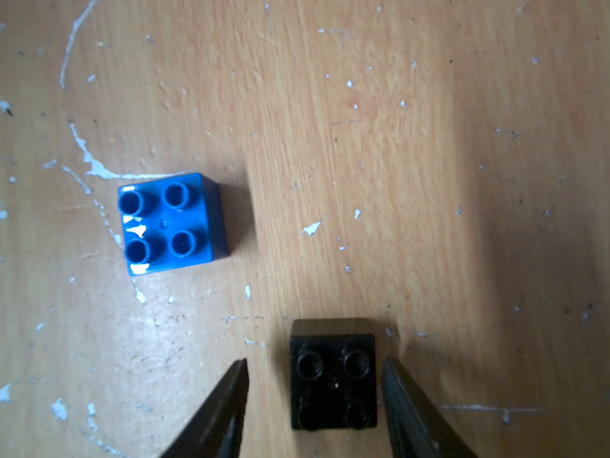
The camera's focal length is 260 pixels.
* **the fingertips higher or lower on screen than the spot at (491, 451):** Higher.
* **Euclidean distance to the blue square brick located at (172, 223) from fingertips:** 0.072 m.
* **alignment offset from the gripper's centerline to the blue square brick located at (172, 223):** Left by 0.050 m, up by 0.048 m.
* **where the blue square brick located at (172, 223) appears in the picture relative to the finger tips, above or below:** Above.
